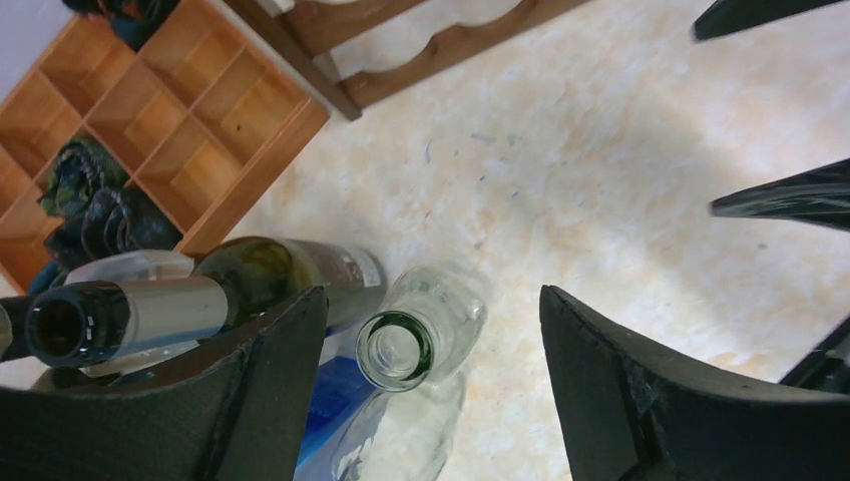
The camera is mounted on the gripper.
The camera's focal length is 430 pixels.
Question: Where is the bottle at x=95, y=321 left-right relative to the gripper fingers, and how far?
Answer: 11.3 centimetres to the left or so.

